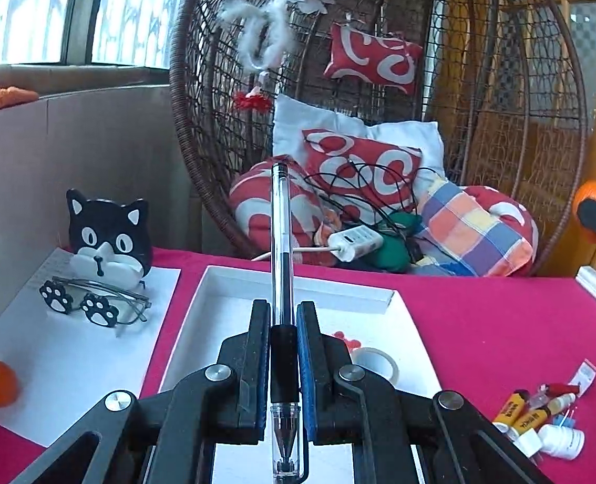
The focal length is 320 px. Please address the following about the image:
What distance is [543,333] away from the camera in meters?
0.427

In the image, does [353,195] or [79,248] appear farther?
[353,195]

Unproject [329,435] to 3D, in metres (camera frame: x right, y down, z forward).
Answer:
(0.008, 0.045, 0.065)

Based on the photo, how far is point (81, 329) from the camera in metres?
0.292

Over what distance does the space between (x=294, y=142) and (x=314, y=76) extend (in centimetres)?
27.7

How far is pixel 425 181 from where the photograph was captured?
3.020 feet

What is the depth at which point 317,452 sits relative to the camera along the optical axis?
239 mm

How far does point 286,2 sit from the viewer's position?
51.0 cm

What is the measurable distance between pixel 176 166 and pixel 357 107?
2.184 ft

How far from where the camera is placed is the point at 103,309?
0.287 m

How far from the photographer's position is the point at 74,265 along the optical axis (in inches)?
13.16

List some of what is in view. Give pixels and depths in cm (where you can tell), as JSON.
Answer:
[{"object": "pink table", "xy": [495, 327], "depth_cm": 43.4}, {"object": "white tray", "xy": [201, 306], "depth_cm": 35.9}, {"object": "clear pen", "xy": [284, 259]}]

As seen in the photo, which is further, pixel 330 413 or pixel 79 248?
pixel 79 248

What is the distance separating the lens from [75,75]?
386 millimetres

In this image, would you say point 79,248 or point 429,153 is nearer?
point 79,248

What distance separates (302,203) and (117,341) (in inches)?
14.70

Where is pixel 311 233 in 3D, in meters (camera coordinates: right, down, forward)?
(0.023, -0.014, 0.547)

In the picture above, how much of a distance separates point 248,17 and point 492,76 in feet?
2.836
